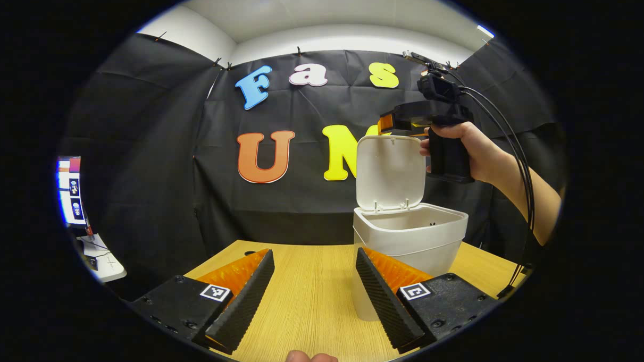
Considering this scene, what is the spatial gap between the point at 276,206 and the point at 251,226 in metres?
0.177

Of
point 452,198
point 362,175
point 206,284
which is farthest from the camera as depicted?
point 452,198

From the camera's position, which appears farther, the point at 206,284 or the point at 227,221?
the point at 227,221

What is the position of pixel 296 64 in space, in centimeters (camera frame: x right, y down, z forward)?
(-15.2, -82.2, 81.3)

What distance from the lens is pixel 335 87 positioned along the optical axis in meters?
0.801

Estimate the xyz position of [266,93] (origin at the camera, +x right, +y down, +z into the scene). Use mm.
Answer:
(-312, -566, 815)

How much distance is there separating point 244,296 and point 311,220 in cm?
67.1

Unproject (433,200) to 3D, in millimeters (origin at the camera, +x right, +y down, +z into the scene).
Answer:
(586, 113, 748)

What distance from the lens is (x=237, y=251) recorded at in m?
0.581

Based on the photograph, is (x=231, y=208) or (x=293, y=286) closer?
(x=293, y=286)

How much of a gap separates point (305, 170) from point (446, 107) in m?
0.678

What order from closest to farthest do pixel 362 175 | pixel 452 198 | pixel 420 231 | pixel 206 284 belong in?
1. pixel 206 284
2. pixel 420 231
3. pixel 362 175
4. pixel 452 198

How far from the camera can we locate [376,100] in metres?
0.795

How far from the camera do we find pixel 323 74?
804mm

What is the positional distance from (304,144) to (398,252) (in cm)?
69.4

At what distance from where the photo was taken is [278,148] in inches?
31.13

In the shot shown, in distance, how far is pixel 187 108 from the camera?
635 mm

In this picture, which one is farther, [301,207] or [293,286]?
[301,207]

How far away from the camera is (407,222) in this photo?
14.93 inches

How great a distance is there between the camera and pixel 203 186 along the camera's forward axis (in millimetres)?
743

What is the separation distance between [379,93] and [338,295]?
40.92 inches

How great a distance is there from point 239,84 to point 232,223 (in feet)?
3.092

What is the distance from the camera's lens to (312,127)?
2.621 feet
